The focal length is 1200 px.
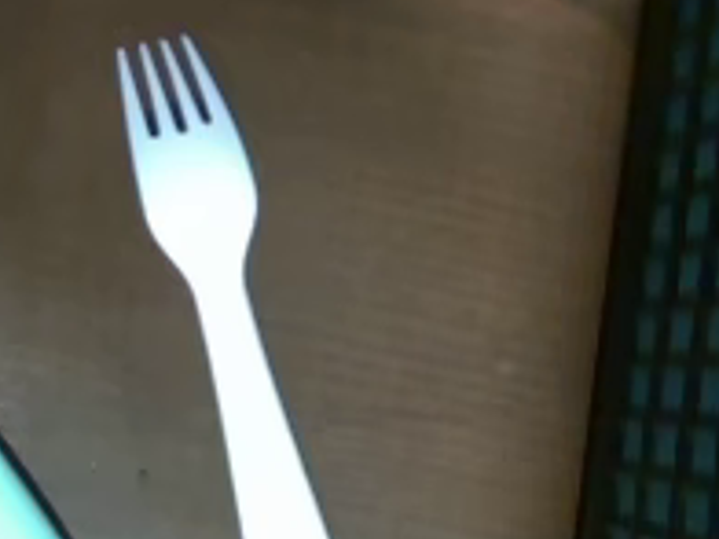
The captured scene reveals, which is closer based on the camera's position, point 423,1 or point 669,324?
point 669,324

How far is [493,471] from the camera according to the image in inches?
11.58

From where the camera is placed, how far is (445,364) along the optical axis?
0.292 meters

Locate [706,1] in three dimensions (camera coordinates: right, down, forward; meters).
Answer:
(0.071, -0.056, 0.279)

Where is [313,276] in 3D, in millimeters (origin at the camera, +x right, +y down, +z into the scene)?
(-12, 2, 284)

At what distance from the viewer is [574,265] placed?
30.4 cm

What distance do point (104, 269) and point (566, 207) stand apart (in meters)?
0.112

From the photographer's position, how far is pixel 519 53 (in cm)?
30.3

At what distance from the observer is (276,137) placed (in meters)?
0.284

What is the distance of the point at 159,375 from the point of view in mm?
271

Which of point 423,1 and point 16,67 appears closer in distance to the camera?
point 16,67

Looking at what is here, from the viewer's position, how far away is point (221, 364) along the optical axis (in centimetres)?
27.5

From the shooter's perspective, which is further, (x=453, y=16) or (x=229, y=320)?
(x=453, y=16)

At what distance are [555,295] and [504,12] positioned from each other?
6.8 cm

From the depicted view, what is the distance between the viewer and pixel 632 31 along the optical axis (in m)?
0.312

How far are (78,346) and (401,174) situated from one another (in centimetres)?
8.6

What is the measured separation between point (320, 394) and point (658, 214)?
8.4 cm

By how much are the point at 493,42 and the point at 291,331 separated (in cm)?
8.5

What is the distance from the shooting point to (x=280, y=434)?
278mm

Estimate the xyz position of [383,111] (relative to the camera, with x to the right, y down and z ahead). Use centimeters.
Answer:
(0.4, -3.7, 29.2)

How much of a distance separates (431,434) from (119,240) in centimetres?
8.7
